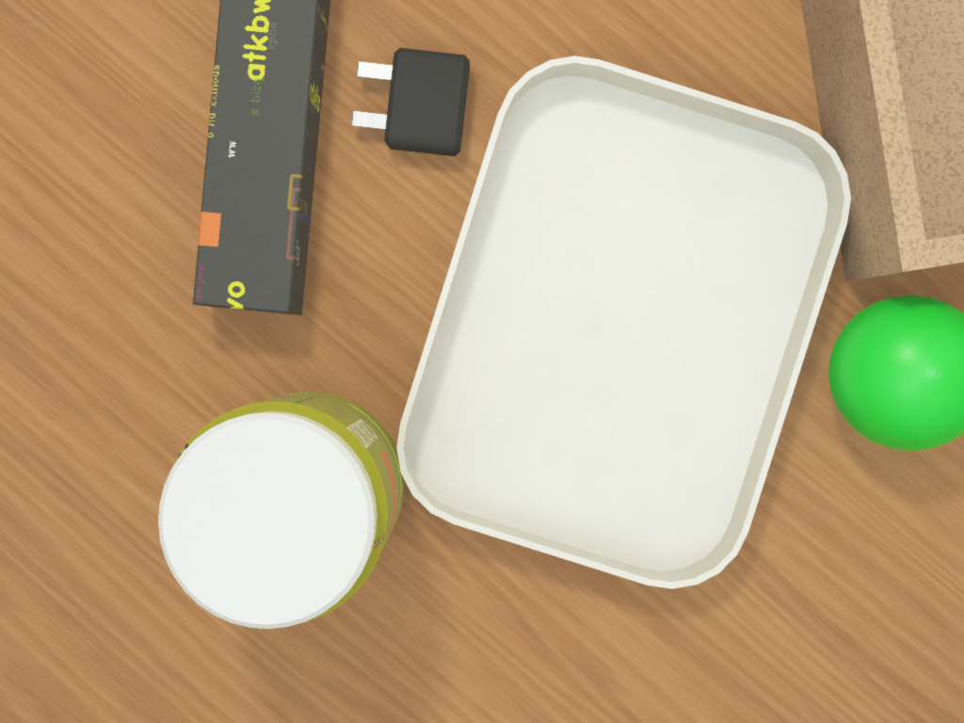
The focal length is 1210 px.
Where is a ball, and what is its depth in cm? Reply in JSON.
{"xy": [902, 373], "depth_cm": 48.8}
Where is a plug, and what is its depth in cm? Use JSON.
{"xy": [420, 101], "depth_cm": 53.1}
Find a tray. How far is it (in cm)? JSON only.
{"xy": [623, 322], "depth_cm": 54.9}
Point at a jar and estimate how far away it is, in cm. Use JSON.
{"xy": [281, 508], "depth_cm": 43.1}
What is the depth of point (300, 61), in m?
0.514
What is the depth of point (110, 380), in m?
0.552
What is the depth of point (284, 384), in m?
0.552
